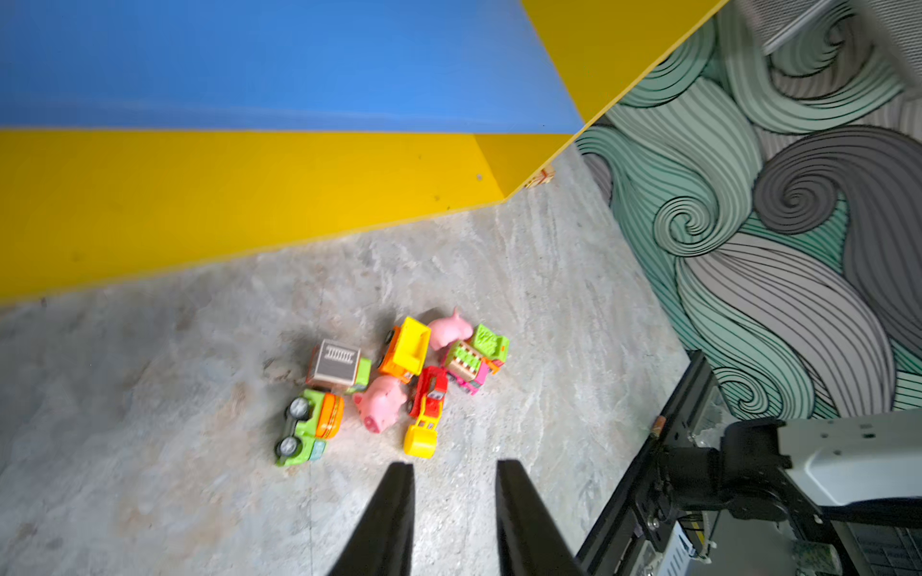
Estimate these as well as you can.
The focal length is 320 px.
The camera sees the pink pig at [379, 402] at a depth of 242 mm.
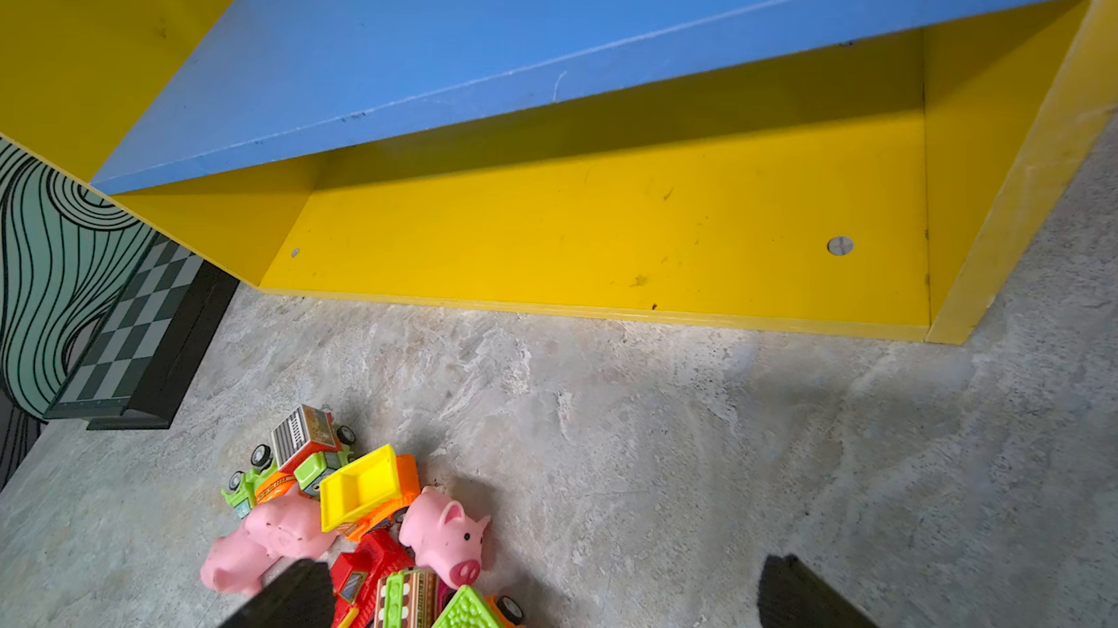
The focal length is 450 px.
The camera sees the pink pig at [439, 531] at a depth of 199 mm.
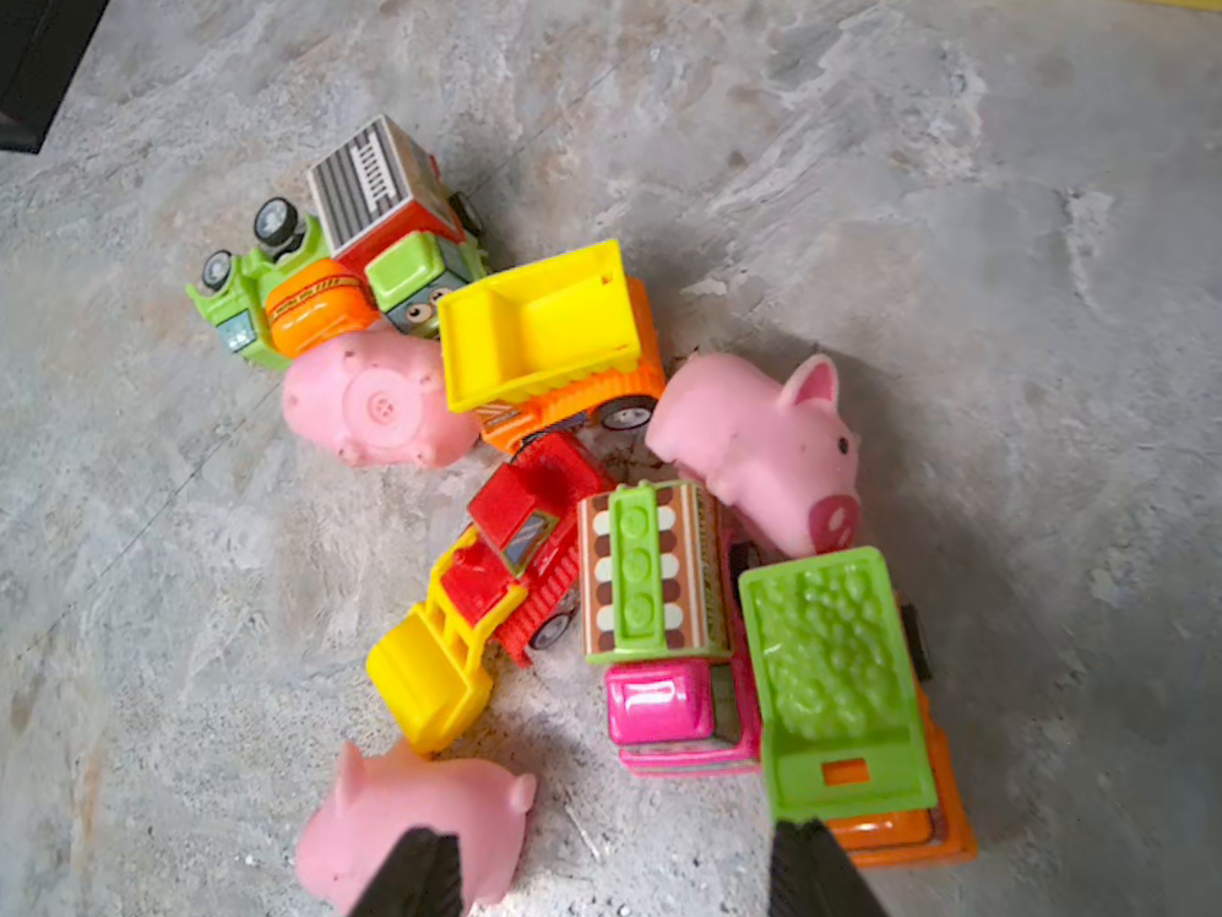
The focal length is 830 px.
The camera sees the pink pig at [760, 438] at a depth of 145 mm.
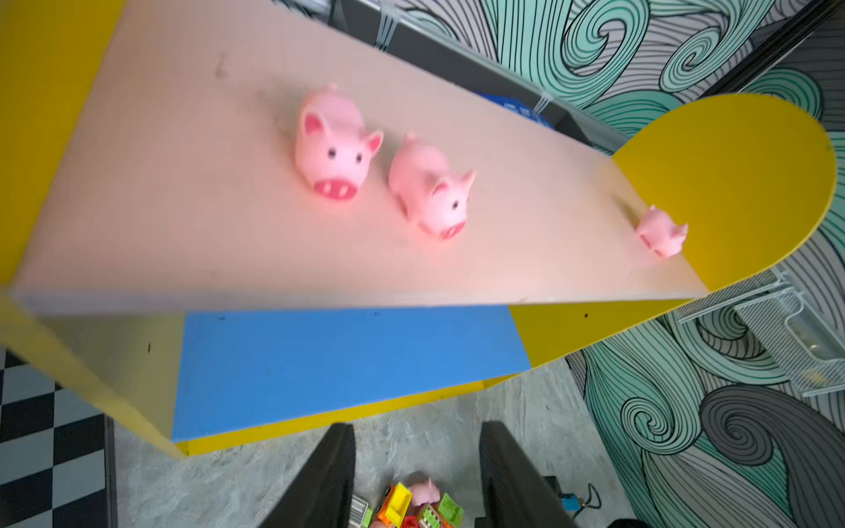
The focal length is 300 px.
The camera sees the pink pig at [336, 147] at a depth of 114 mm.
